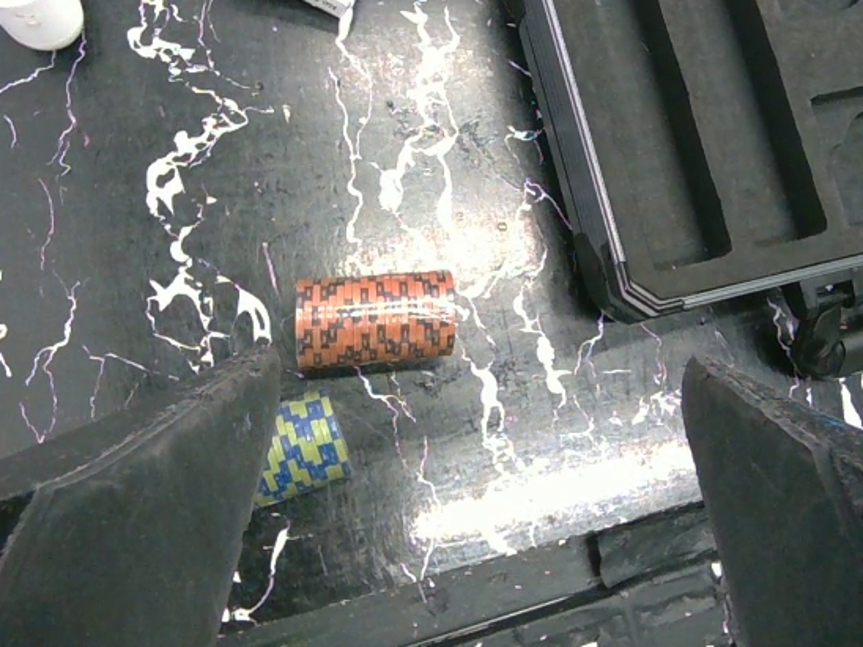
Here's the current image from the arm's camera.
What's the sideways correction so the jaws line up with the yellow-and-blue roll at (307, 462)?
Left 70 mm.

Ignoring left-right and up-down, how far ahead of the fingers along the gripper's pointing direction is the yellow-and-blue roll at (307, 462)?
~38 mm.

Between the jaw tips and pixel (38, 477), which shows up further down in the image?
Pixel (38, 477).

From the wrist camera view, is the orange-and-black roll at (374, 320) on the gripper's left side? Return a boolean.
True

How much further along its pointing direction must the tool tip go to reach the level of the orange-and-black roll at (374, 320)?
~90 mm.

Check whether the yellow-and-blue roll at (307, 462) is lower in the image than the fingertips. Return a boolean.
True.

